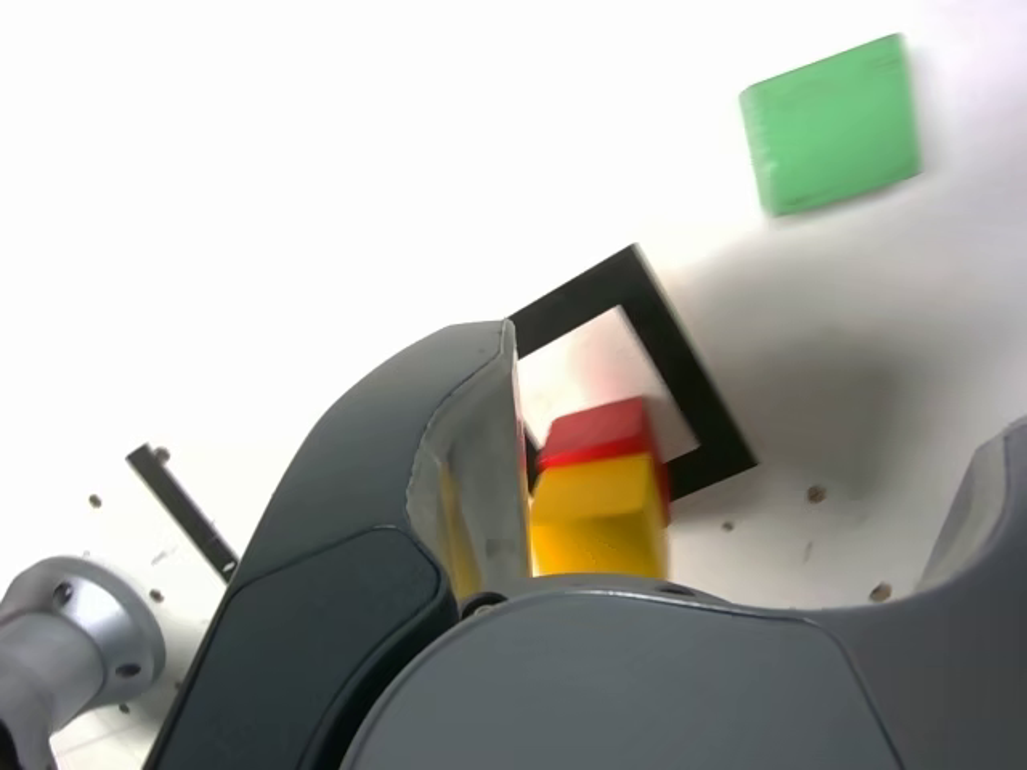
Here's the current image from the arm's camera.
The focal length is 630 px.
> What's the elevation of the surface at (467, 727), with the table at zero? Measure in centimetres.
21.4
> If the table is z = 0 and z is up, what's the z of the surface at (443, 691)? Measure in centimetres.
21.1
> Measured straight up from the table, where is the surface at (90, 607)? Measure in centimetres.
1.7
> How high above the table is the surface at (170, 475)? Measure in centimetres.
0.0
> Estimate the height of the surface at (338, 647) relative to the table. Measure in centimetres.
20.7
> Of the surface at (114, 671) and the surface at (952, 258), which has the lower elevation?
surface at (952, 258)
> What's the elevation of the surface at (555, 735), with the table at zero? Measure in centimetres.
21.4
